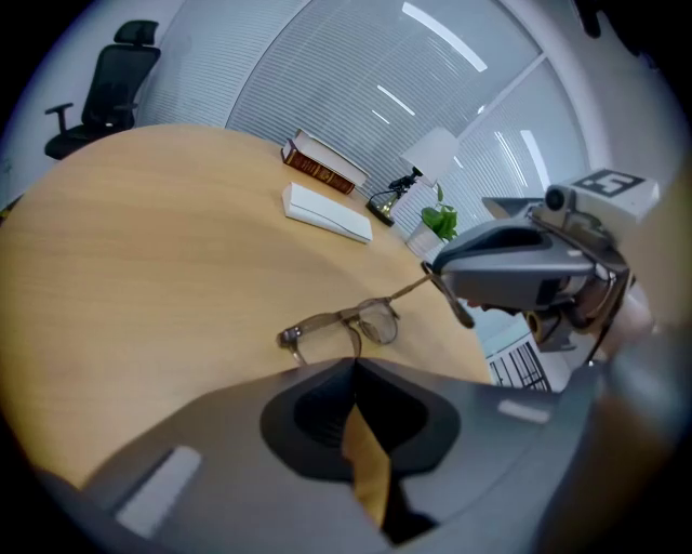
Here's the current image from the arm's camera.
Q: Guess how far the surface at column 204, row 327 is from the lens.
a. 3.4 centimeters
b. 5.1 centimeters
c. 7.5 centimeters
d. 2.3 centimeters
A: c.
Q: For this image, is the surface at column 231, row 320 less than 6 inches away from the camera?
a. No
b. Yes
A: b.
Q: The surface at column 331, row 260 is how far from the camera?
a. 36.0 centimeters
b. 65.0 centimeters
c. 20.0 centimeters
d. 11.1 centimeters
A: c.
